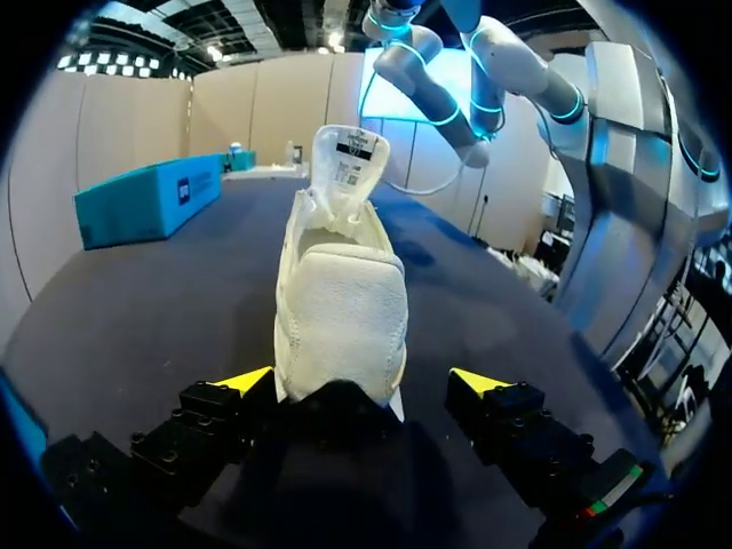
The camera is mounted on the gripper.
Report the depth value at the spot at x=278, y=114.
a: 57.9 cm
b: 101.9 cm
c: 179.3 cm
c
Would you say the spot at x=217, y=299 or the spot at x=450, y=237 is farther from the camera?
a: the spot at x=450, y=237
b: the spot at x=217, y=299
a
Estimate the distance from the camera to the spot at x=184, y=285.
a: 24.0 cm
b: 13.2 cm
a
